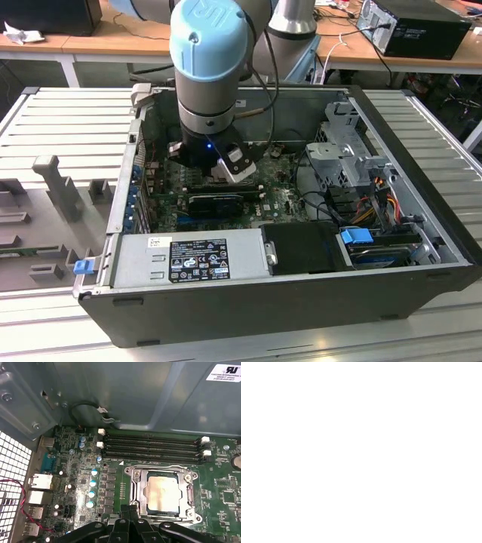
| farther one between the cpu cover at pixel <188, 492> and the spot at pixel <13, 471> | The cpu cover at pixel <188, 492>. |
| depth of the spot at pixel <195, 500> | 198 mm. |
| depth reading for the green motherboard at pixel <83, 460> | 212 mm. |
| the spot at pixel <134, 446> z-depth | 219 mm. |
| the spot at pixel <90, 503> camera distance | 185 mm. |
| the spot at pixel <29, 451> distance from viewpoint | 172 mm. |
